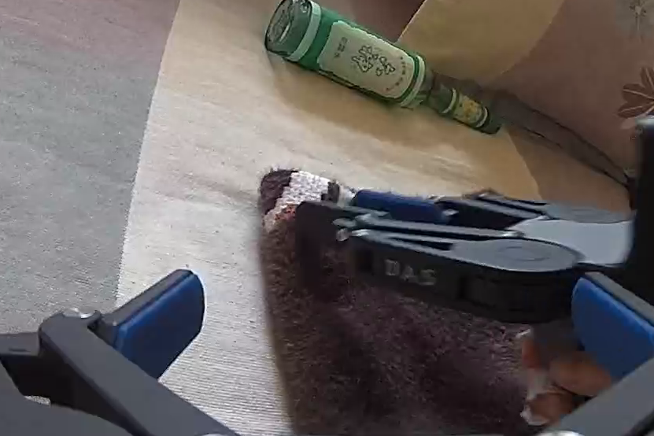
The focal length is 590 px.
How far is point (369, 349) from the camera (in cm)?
27.0
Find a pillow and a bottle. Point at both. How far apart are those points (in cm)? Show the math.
Pillow: pixel (563, 4), depth ≈ 54.5 cm
Bottle: pixel (310, 35), depth ≈ 43.3 cm
Offset across the image ≈ 23.5 cm
Depth offset = 54.5 − 43.3 = 11.2 cm
Straight-line distance = √(offset across the image² + depth offset²) = √(23.5² + 11.2²) = 26.0 cm
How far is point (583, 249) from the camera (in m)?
0.221
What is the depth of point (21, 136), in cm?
25.0
